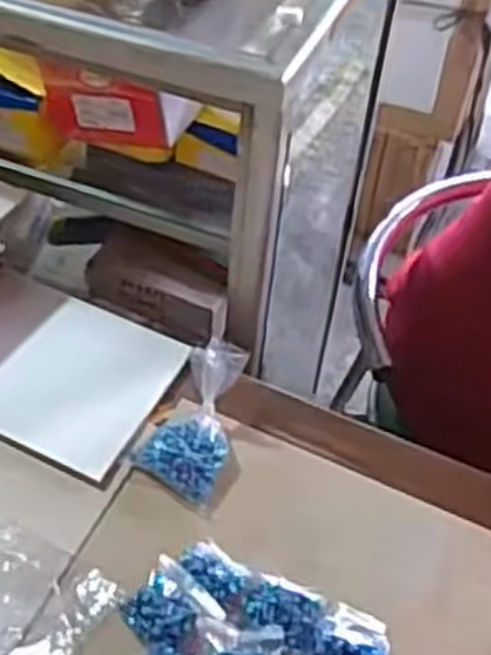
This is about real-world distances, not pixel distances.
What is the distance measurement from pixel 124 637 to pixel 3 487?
19.6cm

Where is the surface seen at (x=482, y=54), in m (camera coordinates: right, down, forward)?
(0.465, -0.539, 1.894)

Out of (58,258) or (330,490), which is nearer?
(330,490)

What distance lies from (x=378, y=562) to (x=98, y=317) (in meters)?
0.395

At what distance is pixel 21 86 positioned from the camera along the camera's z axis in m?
1.052

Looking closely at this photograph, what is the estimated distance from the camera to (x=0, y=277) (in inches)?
43.24

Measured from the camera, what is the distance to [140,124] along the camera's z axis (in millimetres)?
1019

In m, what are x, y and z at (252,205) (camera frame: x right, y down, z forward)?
(0.006, -0.121, 0.941)

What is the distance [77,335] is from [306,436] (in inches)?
10.56

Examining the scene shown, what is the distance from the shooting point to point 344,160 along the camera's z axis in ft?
4.464

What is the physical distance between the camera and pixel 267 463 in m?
0.939

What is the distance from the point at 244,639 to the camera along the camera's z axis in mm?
811

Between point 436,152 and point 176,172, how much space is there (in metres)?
1.062

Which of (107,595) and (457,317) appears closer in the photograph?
(107,595)

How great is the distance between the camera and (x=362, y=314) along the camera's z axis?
3.855 feet

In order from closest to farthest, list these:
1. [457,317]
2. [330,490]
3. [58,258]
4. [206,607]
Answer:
[206,607] → [330,490] → [457,317] → [58,258]

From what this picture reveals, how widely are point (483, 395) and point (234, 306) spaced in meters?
0.356

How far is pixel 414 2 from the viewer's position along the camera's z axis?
1.857 meters

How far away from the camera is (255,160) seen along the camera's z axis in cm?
89.3

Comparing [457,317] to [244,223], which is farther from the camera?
[457,317]

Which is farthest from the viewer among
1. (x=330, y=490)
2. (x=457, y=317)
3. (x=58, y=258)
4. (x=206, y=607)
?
(x=58, y=258)

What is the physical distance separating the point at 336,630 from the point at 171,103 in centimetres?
55.5

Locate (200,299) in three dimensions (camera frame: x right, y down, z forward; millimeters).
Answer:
(-58, -36, 1203)
